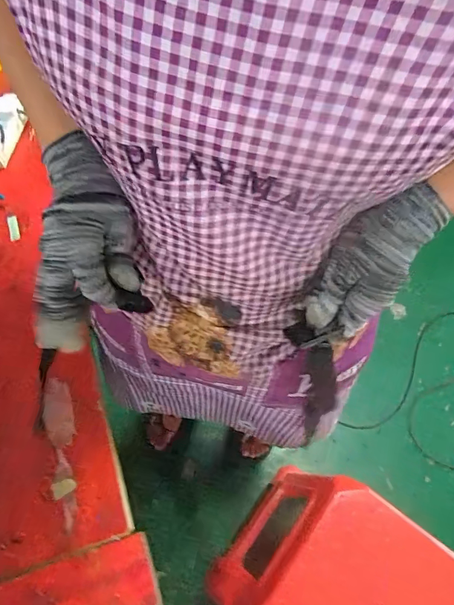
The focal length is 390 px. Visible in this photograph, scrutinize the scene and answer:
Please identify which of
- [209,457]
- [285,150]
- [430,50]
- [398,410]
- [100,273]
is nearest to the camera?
[430,50]

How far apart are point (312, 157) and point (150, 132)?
8.7cm

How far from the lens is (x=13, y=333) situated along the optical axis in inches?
22.48

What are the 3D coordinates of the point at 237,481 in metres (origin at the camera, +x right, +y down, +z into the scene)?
(0.025, 0.533, 1.161)

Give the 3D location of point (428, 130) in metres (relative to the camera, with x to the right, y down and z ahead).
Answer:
(0.095, -0.082, 0.199)

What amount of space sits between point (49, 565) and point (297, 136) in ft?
1.717

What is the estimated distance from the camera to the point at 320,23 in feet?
0.554

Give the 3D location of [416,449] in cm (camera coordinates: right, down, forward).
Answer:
(58.3, 45.9, 126.6)

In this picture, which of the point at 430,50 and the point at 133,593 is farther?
the point at 133,593

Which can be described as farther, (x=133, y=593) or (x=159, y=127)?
(x=133, y=593)

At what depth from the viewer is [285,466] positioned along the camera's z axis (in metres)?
1.218

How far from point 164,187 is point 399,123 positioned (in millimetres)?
128

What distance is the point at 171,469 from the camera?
3.770ft

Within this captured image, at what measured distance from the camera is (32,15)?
19.9 cm

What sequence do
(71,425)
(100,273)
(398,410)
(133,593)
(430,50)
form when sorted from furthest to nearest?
(398,410) > (71,425) > (133,593) > (100,273) > (430,50)

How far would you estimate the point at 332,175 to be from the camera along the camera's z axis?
0.709ft

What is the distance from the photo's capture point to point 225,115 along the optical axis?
0.649ft

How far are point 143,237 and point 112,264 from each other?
39mm

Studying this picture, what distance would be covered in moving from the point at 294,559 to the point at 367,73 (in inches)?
27.14

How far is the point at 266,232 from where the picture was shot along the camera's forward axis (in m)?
0.281

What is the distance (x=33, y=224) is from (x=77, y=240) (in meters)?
0.432

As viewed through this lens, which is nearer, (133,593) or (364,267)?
(364,267)

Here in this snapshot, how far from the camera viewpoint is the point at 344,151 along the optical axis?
203mm
